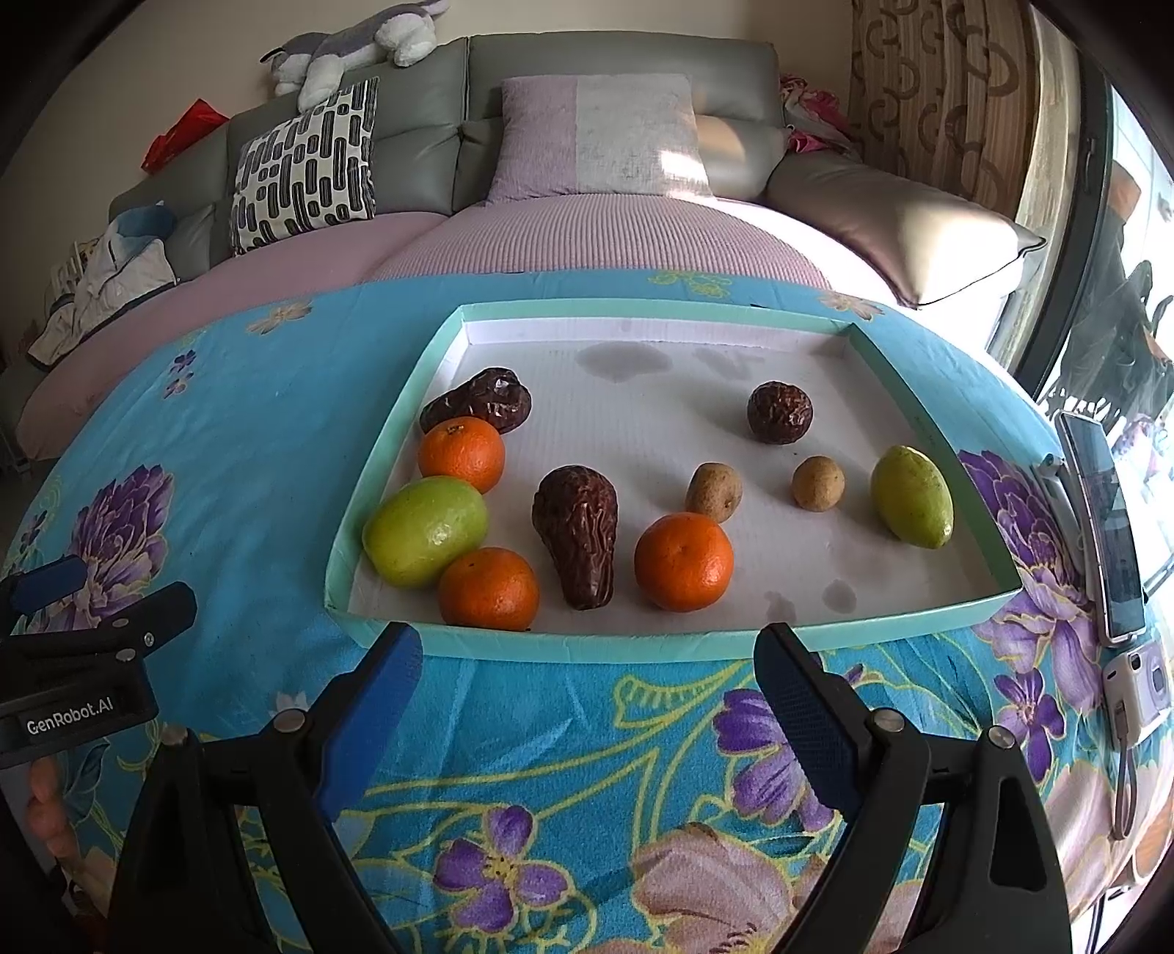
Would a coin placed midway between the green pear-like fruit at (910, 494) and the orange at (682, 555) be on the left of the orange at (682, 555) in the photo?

No.

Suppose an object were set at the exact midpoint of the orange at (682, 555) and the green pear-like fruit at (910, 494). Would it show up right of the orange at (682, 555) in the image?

Yes.

